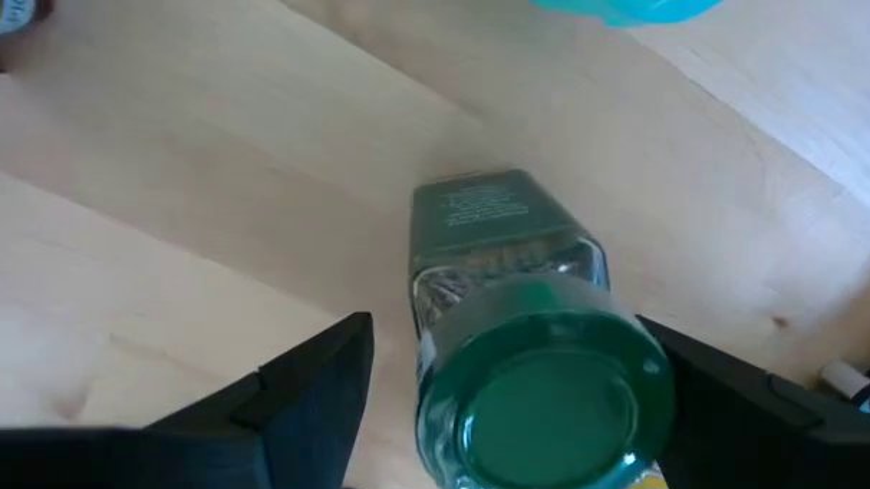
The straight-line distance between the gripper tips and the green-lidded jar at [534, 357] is 0.037 metres.
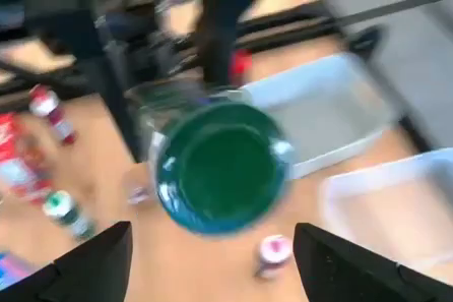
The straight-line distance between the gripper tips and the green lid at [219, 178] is 0.020 metres.
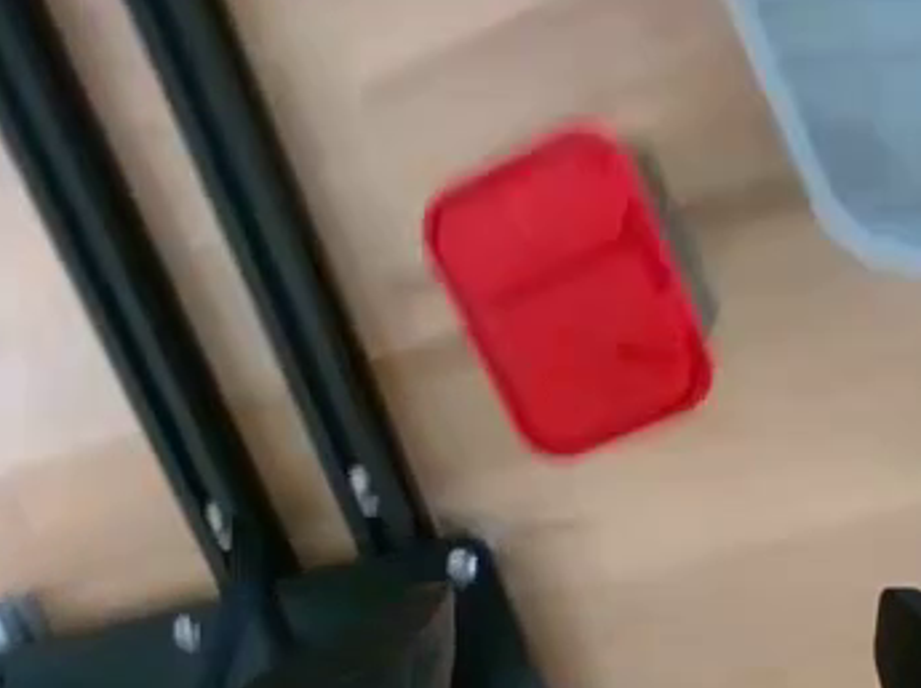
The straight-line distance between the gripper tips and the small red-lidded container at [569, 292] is 0.097 metres.
